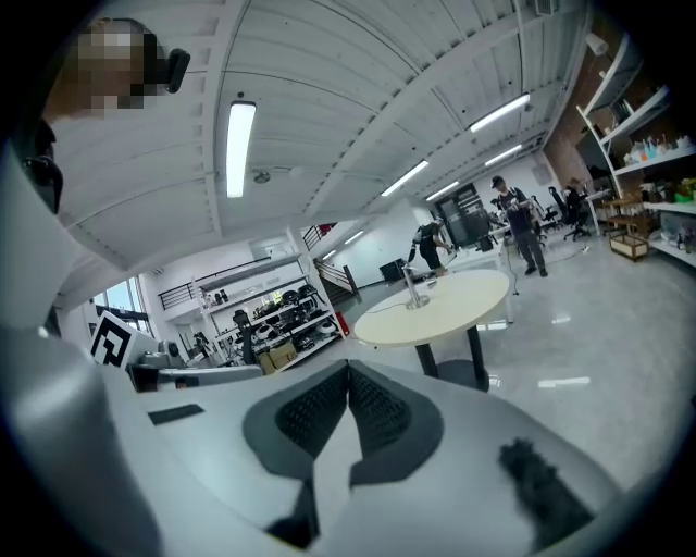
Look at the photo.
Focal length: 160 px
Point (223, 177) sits 166 cm from the camera.
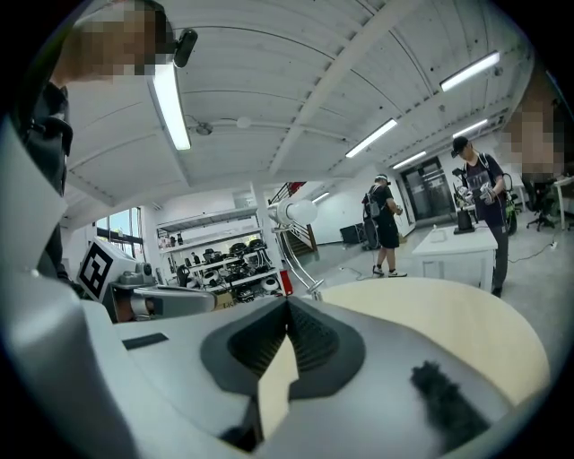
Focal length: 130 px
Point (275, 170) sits 308 cm from the camera.
